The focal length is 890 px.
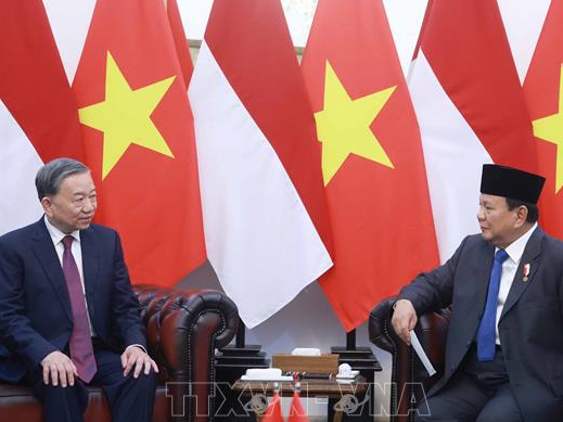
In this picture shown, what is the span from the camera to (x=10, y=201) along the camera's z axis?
4.04m

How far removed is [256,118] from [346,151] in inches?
17.6

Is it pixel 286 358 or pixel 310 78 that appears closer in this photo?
pixel 286 358

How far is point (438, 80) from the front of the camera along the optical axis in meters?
4.15

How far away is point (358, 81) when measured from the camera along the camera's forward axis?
419 cm

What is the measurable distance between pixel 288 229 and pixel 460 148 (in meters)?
0.89

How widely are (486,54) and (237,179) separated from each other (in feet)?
4.29

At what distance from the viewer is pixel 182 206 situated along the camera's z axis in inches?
161

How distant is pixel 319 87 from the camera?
13.9ft

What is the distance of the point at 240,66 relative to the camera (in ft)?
13.7

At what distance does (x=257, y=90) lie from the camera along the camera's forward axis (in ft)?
13.6

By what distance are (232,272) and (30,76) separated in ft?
4.22

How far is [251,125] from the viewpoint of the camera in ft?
13.6

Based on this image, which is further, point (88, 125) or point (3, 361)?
point (88, 125)

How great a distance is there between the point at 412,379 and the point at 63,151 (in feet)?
6.20

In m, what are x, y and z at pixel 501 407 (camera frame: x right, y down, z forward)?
(0.76, 0.67, 3.01)

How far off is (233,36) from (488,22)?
1203mm

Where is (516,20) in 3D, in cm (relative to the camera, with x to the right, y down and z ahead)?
(122, -99, 458)

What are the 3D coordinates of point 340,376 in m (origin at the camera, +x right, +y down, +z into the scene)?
(0.23, 0.64, 3.40)

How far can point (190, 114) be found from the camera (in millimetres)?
4160
